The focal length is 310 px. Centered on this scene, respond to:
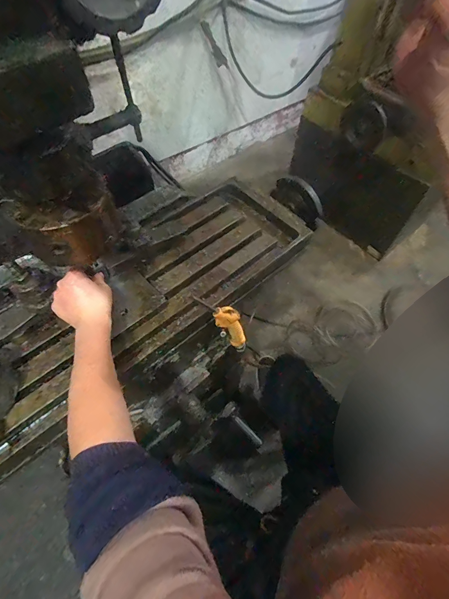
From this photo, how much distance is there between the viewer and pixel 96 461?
29.8 cm

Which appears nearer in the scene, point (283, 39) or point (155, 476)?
point (155, 476)

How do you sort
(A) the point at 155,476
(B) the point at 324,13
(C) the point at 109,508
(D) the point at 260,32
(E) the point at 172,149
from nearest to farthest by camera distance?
1. (C) the point at 109,508
2. (A) the point at 155,476
3. (B) the point at 324,13
4. (D) the point at 260,32
5. (E) the point at 172,149

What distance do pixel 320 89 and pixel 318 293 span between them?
956 millimetres

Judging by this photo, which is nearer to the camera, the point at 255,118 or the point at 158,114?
the point at 158,114

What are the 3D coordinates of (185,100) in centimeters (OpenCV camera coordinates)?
(-24.4, -123.5, 194.6)

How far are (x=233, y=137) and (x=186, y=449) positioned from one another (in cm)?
220.8

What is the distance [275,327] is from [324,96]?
111.6cm

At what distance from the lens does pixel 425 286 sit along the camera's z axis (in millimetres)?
1633

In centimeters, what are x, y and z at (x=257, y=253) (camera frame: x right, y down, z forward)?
(6.6, -9.1, 61.8)

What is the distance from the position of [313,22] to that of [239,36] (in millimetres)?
430

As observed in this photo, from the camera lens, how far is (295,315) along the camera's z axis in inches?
60.12

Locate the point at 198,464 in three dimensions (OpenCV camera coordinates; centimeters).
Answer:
(-5.2, 33.4, 63.4)

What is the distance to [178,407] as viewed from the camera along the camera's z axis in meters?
0.645

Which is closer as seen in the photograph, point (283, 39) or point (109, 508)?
point (109, 508)

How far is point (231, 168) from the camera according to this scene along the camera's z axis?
2424mm

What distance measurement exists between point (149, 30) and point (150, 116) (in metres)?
0.412

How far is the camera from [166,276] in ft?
1.925

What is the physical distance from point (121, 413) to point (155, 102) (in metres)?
2.012

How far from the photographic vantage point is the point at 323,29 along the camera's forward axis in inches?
70.53

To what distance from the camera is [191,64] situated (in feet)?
5.879

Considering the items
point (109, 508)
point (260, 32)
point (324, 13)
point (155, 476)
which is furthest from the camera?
point (260, 32)

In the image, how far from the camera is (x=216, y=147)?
7.495ft
